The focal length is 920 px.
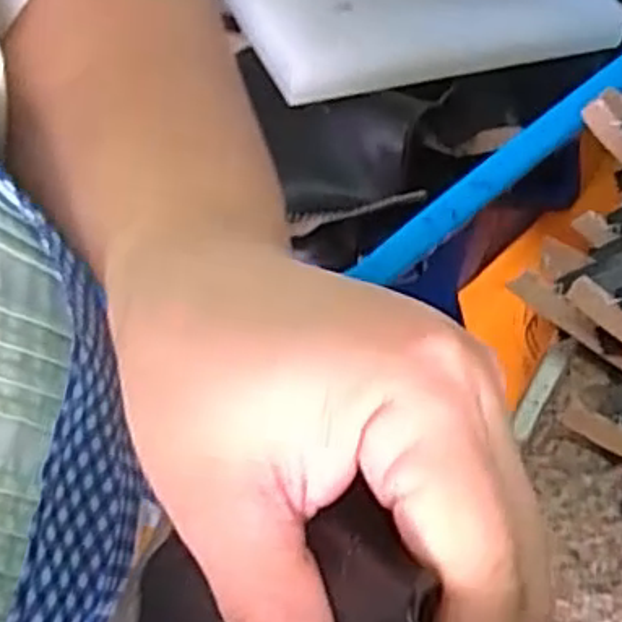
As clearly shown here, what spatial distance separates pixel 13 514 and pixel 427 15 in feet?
1.86

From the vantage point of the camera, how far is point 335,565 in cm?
17.8

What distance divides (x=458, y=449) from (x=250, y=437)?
38mm

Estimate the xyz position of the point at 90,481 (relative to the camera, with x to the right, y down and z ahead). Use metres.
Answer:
(-0.056, 0.043, 0.245)

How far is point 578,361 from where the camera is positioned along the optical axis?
401mm

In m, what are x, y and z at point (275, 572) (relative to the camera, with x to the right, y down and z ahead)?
(-0.006, 0.048, 0.173)

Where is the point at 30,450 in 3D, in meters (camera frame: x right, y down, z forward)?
(-0.070, 0.034, 0.239)

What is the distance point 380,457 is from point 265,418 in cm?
2.2

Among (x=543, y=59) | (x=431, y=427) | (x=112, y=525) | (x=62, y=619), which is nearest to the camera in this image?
(x=431, y=427)

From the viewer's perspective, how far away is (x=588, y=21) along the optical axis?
70.9cm

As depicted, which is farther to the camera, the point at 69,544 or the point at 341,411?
the point at 69,544

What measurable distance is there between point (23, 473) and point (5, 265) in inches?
2.09

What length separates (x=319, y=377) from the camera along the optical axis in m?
0.17

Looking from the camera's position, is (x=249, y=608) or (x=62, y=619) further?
(x=62, y=619)

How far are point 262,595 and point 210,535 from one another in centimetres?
1.5

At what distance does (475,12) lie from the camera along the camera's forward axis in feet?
2.32

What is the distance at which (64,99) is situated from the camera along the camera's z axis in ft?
0.88

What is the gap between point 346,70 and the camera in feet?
2.20

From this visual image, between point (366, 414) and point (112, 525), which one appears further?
point (112, 525)

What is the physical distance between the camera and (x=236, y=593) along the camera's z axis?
0.17 meters

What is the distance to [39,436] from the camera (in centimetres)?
24.1

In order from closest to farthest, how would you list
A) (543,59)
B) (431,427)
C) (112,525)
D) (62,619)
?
1. (431,427)
2. (62,619)
3. (112,525)
4. (543,59)

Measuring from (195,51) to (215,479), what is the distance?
0.16m
